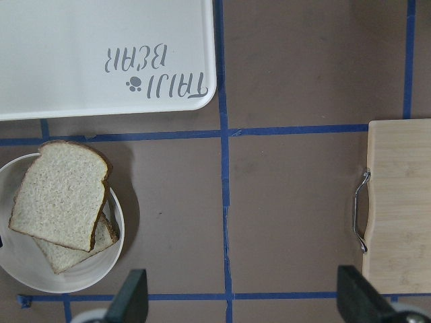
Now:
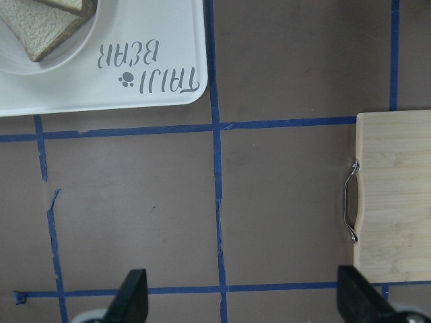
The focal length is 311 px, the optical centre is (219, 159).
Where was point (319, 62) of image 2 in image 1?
[331, 68]
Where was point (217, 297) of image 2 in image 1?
[222, 304]
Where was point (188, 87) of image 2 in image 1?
[196, 92]
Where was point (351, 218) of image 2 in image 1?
[361, 228]
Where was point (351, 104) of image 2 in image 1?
[364, 112]
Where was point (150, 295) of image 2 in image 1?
[155, 301]
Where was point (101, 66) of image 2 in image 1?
[108, 71]
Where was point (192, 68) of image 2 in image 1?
[201, 73]
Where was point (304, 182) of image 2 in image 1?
[314, 190]
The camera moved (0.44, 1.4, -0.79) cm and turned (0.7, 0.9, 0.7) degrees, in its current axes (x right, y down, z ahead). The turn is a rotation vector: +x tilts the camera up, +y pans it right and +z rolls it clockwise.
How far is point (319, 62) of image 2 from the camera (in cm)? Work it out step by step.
Same point in image 1: (331, 68)
Lens distortion: small
Corrected for the turn = (331, 68) rotated by (-0.7, -0.9, -0.7) degrees = (324, 71)
Disparity in y = 71 - 62 = 9 px, too small to triangulate
Depth ≈ 41.0 cm
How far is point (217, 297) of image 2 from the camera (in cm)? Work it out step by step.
Same point in image 1: (222, 304)
Lens distortion: small
Corrected for the turn = (222, 304) rotated by (-0.7, -0.9, -0.7) degrees = (219, 309)
Disparity in y = 309 - 297 = 12 px
Pixels from centre = 309 - 159 = 150 px
Depth = (focal length × move down - pixels from centre × move ahead) / disparity = (311 × 1.4 - 150 × (-0.79)) / 12 = (435.4 - (-118.5)) / 12 = 553.9 / 12 = 46.2 cm
